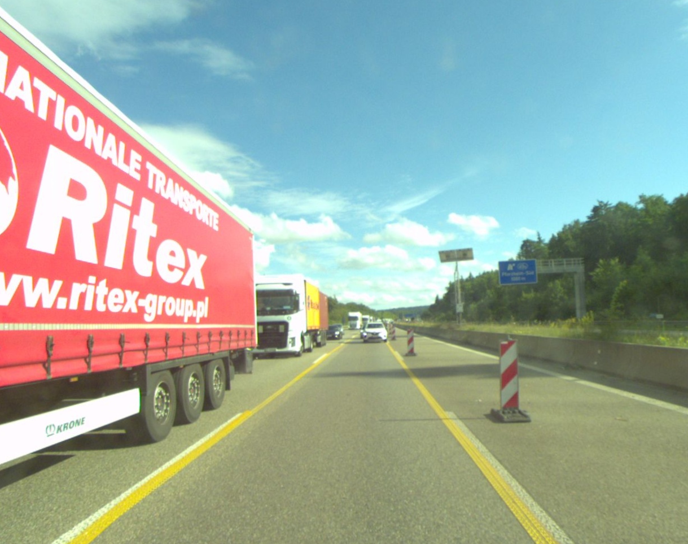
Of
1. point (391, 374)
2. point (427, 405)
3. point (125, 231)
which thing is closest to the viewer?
point (125, 231)

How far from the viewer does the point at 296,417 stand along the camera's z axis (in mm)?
8916

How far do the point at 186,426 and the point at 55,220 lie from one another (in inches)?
159

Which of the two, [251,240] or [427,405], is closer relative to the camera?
[427,405]

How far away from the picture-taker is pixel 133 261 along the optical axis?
630cm

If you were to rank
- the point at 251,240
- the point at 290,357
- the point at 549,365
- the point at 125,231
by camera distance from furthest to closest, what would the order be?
the point at 290,357 > the point at 549,365 > the point at 251,240 > the point at 125,231

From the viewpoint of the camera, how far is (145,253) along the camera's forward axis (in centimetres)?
659

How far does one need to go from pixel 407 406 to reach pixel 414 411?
0.44 metres

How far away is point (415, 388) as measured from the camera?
1197 centimetres

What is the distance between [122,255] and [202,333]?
2.96m

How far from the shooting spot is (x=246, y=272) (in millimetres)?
11851

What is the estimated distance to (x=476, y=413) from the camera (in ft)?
28.4

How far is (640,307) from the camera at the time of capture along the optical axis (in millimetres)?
51799

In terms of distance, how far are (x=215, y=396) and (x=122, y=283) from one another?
407 cm

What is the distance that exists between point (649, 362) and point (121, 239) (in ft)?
35.6

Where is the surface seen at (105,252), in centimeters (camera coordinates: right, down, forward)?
(-251, -18, 562)

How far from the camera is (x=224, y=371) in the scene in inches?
399

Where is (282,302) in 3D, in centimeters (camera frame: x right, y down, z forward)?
(-300, 155, 2548)

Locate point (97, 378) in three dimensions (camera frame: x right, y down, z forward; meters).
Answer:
(-2.52, 1.10, 5.30)

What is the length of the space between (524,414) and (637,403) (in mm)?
2460

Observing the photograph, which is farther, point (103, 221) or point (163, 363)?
point (163, 363)

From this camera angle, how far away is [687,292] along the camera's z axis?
1854 inches

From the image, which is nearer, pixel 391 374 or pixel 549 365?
pixel 391 374
